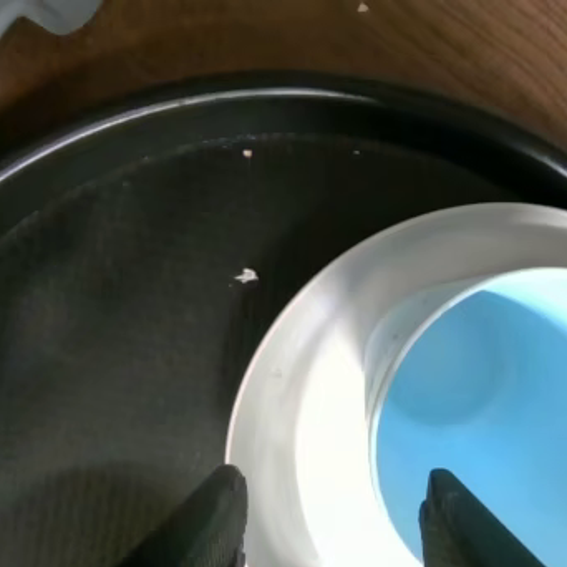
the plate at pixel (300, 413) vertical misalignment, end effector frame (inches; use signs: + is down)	2
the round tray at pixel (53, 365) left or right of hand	left
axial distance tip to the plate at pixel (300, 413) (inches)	4
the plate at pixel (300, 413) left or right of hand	left
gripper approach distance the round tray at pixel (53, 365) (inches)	4
